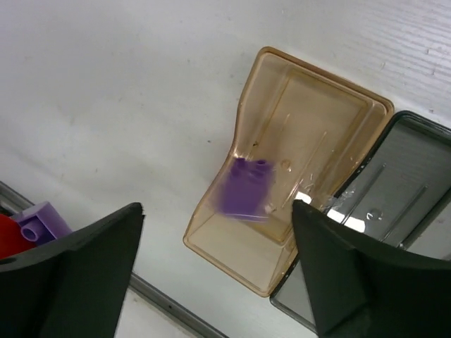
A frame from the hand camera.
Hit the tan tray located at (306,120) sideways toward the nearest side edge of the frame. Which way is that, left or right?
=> right
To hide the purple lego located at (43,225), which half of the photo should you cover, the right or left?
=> left
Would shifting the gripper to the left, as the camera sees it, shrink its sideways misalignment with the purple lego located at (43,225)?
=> yes
